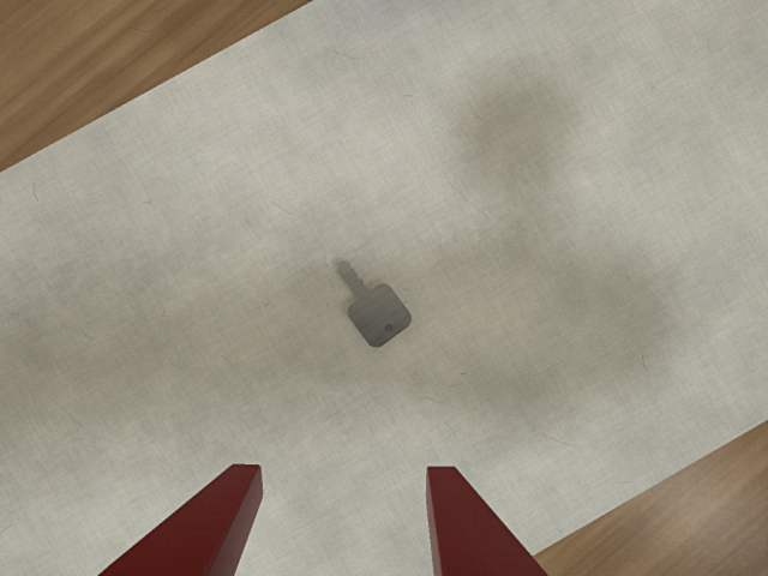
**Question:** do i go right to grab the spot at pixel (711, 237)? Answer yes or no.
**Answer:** Yes.

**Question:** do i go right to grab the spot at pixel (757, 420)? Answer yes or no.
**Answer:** Yes.

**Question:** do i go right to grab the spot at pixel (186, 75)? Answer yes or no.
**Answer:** No.

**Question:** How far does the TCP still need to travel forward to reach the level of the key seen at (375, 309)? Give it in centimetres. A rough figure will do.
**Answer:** 11 centimetres.

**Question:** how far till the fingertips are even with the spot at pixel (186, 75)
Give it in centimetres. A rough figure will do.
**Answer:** 14 centimetres.

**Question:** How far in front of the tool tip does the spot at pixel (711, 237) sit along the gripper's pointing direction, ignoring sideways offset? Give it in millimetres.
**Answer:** 125 millimetres.

